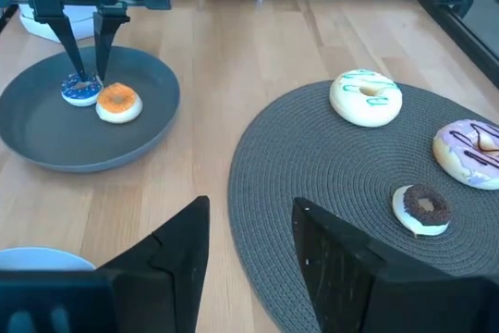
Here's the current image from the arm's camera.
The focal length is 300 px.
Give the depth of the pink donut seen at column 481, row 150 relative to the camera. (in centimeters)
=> 31 centimeters
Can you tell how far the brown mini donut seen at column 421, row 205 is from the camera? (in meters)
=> 0.27 meters
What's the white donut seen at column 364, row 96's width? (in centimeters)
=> 8 centimeters
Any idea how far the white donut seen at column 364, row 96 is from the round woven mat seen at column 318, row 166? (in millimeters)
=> 108 millimeters
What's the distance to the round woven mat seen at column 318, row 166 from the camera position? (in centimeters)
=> 32 centimeters
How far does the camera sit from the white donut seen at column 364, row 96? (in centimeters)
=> 35 centimeters
